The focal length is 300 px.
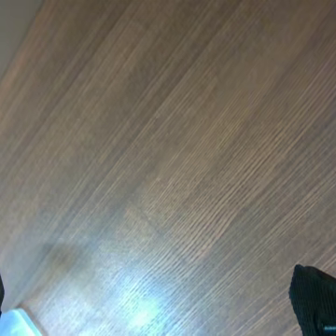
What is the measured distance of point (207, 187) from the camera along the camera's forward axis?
31.5 centimetres

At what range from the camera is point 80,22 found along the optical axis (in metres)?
0.392

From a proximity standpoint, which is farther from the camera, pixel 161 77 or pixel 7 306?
pixel 7 306

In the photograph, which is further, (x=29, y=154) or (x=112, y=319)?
(x=29, y=154)

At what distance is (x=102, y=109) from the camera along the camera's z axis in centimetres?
37.0

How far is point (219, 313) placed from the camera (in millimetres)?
303

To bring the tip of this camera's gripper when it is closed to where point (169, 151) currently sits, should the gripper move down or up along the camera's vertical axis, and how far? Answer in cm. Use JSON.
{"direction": "up", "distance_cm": 5.2}

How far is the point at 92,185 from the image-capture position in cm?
36.8

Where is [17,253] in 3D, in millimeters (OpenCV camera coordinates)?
(-209, 118, 408)

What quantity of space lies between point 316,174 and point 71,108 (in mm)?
294

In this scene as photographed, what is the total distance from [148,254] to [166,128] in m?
0.141

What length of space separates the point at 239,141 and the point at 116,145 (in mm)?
143

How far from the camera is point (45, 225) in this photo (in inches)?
15.42

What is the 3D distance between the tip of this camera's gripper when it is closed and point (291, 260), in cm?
22.7

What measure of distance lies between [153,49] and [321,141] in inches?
8.05

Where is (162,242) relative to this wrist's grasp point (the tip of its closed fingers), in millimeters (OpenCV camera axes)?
(-1, 46, 235)

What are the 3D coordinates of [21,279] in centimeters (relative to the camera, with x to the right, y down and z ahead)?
(-20.1, 15.2, 40.3)

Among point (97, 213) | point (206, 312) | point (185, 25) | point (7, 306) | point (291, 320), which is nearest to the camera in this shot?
point (291, 320)

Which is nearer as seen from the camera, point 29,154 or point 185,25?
point 185,25

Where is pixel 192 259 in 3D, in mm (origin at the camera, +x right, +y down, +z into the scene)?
(25, 94, 316)

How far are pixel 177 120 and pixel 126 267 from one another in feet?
0.579

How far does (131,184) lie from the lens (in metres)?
0.348

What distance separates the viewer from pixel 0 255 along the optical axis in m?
0.420

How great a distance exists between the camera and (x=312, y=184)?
280 mm

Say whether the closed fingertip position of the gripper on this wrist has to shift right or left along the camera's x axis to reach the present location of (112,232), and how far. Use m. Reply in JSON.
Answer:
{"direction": "left", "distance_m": 0.061}

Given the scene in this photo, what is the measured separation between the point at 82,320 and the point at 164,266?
13.2cm

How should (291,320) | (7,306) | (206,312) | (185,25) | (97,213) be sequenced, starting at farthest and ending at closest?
1. (7,306)
2. (97,213)
3. (185,25)
4. (206,312)
5. (291,320)
